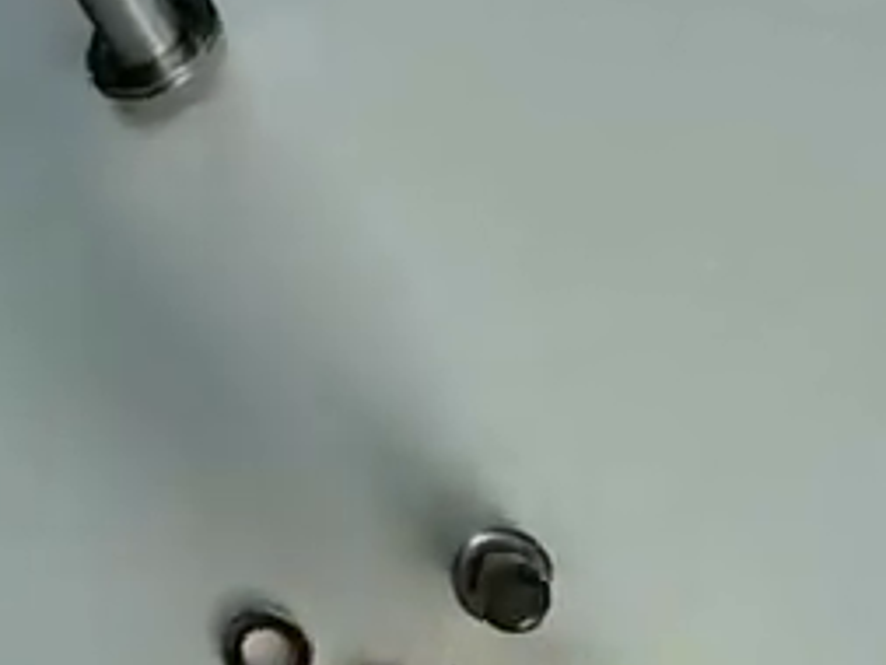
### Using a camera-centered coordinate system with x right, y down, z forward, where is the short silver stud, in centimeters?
0.4, 4.0, 13.5

